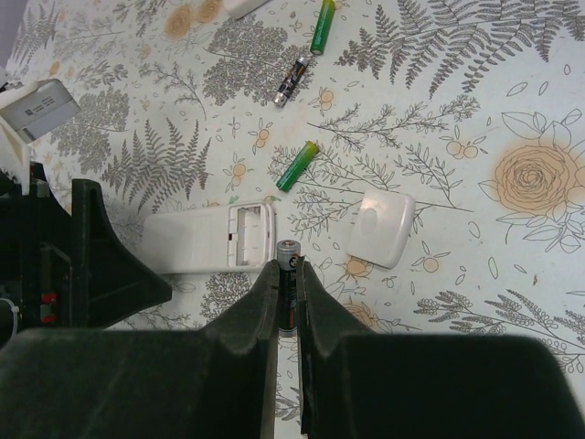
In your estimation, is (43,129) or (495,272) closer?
(495,272)

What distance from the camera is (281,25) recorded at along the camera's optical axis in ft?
1.029

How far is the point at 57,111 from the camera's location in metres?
0.233

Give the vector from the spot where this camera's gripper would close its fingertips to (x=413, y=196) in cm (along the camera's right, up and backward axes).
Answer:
(8.1, 3.7, -8.8)

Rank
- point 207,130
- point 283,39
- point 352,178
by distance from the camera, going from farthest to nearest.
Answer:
point 207,130, point 283,39, point 352,178

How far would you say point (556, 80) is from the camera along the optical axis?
0.688 feet

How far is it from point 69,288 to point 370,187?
0.205m

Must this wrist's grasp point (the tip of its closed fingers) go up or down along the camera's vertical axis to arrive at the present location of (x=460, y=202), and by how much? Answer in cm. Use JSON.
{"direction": "up", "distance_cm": 3.2}

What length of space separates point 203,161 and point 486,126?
23.0cm

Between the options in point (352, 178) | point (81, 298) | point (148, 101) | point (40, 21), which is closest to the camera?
point (81, 298)

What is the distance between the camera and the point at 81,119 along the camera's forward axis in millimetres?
437

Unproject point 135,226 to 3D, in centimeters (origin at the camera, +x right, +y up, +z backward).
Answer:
(-15.8, -0.3, -35.9)

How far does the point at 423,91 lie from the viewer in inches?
9.68

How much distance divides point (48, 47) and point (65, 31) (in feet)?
0.129

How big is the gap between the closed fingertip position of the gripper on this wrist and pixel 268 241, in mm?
129

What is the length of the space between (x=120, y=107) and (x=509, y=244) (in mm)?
404

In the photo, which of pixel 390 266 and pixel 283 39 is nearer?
pixel 390 266

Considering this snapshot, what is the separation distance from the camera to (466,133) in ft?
0.749

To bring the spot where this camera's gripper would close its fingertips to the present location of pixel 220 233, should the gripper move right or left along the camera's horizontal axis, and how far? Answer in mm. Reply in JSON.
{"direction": "left", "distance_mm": 56}

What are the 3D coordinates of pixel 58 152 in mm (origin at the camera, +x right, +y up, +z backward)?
(-298, 90, -451)

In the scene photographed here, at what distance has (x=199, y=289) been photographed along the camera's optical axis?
0.308 metres

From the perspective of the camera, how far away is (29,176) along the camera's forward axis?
0.222 meters

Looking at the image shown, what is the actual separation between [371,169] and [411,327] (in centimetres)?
10.9

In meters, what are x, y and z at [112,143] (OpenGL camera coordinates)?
(-0.202, 0.090, -0.400)

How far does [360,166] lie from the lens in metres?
0.258

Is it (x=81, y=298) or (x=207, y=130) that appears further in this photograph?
(x=207, y=130)

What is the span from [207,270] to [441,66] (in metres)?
0.227
